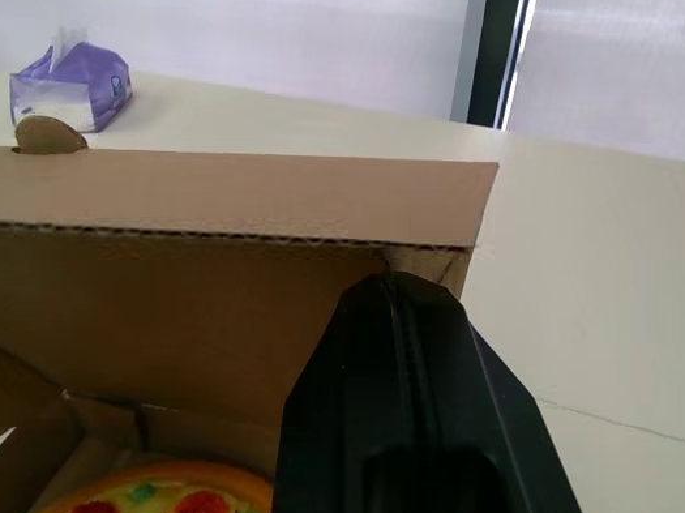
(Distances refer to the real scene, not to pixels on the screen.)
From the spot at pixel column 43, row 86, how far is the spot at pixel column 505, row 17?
~57.8 centimetres.
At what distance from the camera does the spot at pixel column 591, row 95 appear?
~73.2 centimetres.
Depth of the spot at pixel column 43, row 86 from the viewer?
~57.2 centimetres.
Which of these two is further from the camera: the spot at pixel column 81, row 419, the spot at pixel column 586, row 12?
The spot at pixel column 586, row 12.
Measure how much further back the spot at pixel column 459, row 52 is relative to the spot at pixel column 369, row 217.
~66.6 centimetres.
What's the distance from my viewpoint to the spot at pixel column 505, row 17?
~66.7 centimetres.
